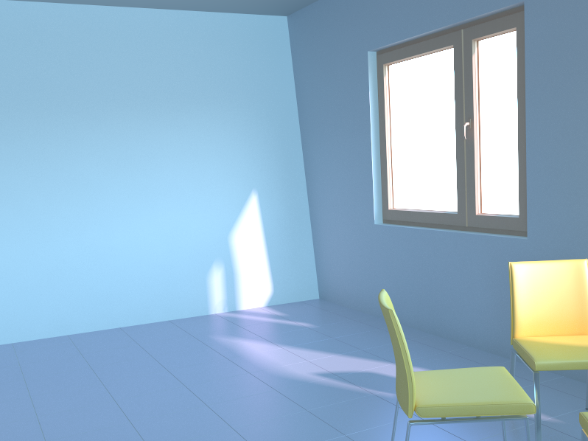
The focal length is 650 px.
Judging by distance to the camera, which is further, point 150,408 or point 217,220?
point 217,220

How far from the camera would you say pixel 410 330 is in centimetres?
455

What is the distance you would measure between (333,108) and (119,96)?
66.8 inches

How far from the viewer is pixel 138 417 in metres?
3.17

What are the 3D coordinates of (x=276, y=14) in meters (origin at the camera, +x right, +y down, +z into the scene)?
(-0.15, -1.80, 5.77)

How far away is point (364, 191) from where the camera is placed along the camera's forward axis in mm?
4993

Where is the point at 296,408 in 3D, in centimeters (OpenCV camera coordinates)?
(1, 92, 319)

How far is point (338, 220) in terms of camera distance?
5367 mm

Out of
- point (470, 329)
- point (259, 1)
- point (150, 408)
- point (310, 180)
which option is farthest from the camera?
point (310, 180)

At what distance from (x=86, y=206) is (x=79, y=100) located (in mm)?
813

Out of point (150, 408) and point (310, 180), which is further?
point (310, 180)

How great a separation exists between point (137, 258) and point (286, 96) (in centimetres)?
194

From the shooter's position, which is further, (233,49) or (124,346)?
(233,49)

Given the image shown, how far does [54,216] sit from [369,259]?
2.39m

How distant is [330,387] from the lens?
3.46 metres

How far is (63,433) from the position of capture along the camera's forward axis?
302 cm

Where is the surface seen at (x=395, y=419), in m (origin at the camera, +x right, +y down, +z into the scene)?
(0.39, 0.77, 2.51)

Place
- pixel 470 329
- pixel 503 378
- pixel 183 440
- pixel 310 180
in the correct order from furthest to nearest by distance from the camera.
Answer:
pixel 310 180
pixel 470 329
pixel 183 440
pixel 503 378

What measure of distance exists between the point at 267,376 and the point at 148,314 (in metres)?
1.78

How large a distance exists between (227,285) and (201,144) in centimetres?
119

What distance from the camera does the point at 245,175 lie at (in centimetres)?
555

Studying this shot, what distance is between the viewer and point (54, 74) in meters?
4.92

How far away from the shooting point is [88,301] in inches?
195
